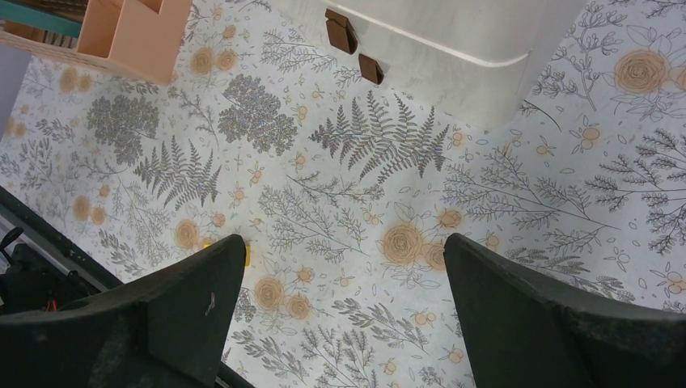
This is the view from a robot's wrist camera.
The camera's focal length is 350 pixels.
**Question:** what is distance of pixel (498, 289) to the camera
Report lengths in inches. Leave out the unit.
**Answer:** 3.8

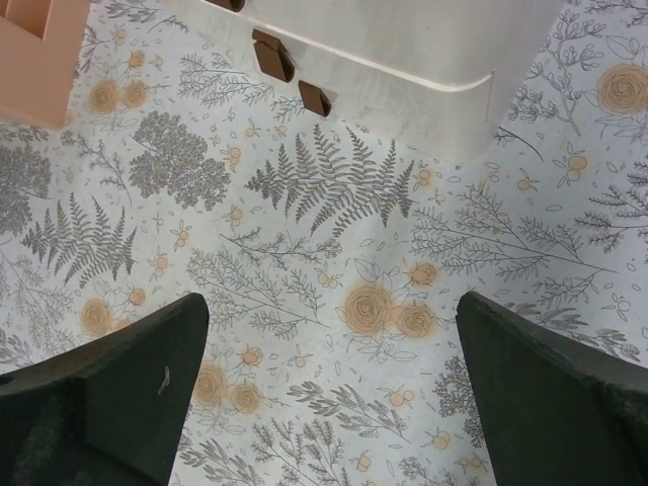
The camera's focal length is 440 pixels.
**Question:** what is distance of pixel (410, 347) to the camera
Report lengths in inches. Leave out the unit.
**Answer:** 14.2

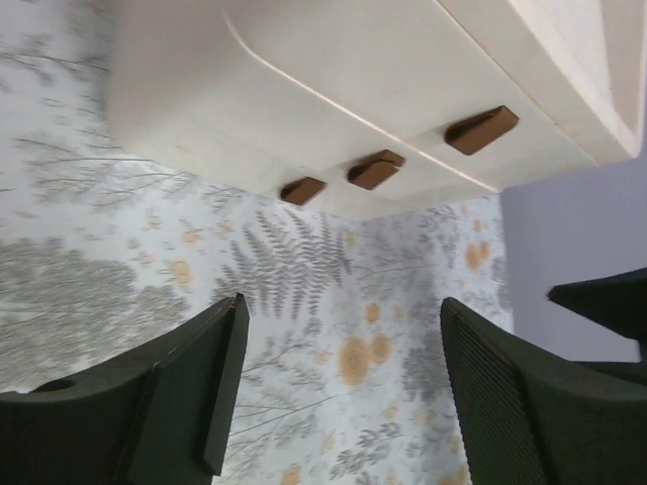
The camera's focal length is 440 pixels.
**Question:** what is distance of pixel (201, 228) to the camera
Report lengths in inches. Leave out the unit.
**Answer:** 13.1

